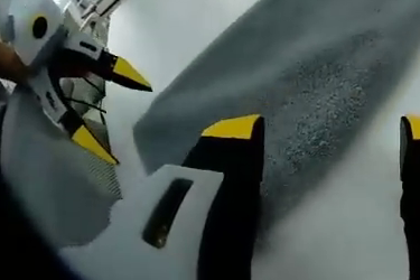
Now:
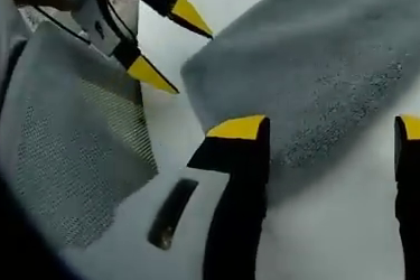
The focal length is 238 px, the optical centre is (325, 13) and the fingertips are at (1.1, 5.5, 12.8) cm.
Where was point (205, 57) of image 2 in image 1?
[156, 113]
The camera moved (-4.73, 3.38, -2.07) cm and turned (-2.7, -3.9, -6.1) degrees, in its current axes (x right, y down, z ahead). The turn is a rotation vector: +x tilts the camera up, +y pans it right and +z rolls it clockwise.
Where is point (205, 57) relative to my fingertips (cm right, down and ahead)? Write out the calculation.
Match in image 1: (156, 113)
Lens distortion: too large to triangulate
Estimated depth ≈ 20.1 cm
Right of the camera ≈ -11.3 cm
Down from the camera ≈ 4.1 cm
From the fingertips = (right, down, depth) − fingertips = (-11.3, 4.1, 20.1) − (1.1, 5.5, 12.8) = (-12.4, -1.4, 7.3) cm
Between the fingers? no
